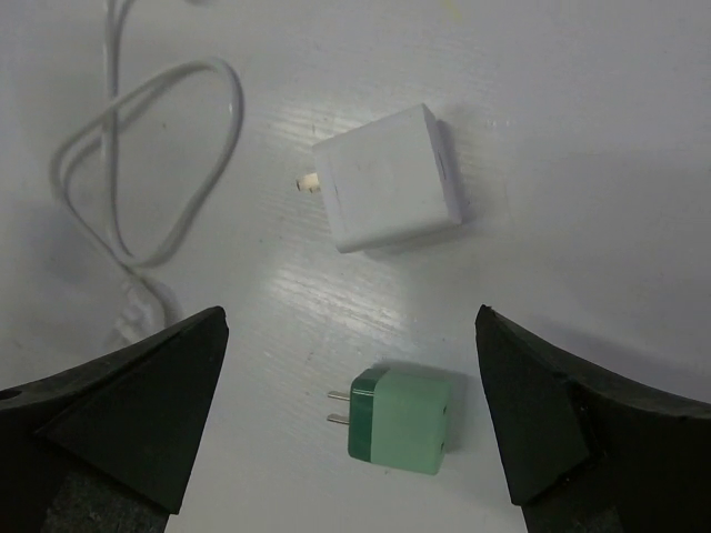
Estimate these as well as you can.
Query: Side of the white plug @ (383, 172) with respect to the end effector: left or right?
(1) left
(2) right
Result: 2
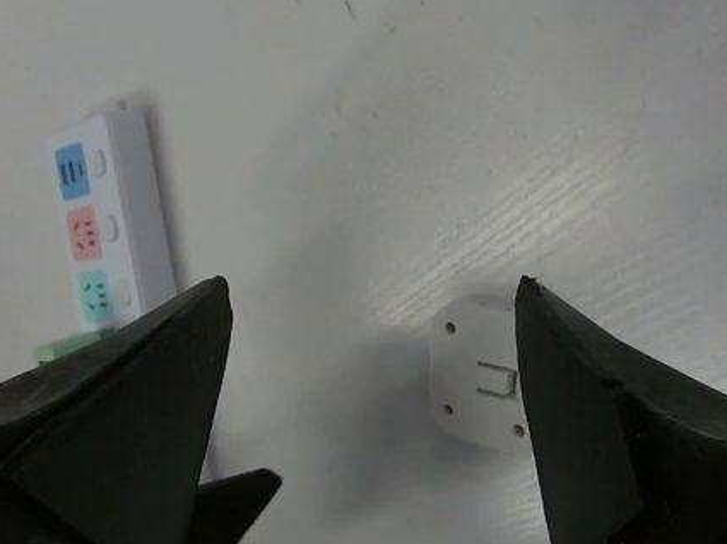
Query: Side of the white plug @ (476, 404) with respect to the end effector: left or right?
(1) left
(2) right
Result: 2
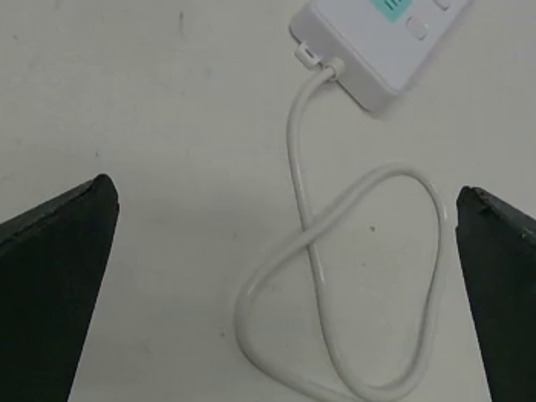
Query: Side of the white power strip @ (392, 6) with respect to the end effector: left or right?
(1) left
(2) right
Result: 2
